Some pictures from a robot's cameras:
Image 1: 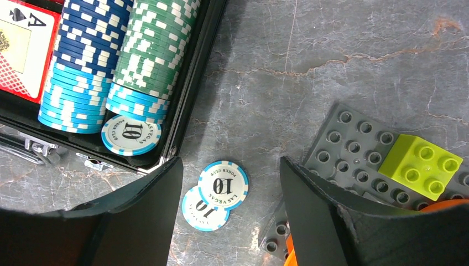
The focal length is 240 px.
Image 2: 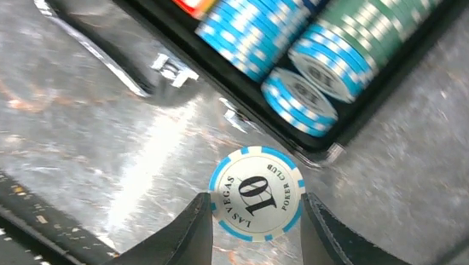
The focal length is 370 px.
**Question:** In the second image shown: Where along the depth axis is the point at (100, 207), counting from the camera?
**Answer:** Somewhere near 24.2 cm.

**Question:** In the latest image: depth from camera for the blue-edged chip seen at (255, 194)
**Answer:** The blue-edged chip seen at (255, 194) sits about 14.9 cm away.

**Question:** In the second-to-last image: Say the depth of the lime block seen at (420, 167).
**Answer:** The lime block seen at (420, 167) sits about 15.1 cm away.

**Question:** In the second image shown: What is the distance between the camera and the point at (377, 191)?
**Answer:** The camera is 21.0 cm from the point at (377, 191).

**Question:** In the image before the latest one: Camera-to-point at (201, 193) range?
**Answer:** 19.0 cm from the camera.

